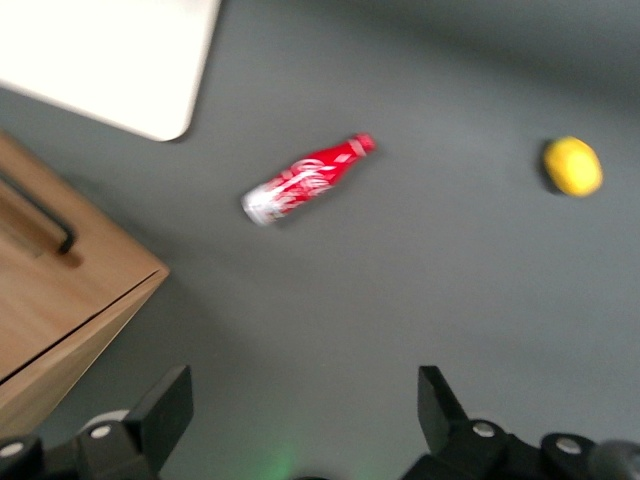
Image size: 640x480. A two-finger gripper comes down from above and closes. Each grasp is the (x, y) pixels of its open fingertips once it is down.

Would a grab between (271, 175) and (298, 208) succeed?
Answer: Yes

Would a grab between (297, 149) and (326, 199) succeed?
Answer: Yes

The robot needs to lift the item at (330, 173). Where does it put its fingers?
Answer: [[295, 153], [324, 197]]

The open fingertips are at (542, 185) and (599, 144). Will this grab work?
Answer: Yes

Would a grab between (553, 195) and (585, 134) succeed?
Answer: Yes

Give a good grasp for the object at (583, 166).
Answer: [[564, 134], [571, 197]]

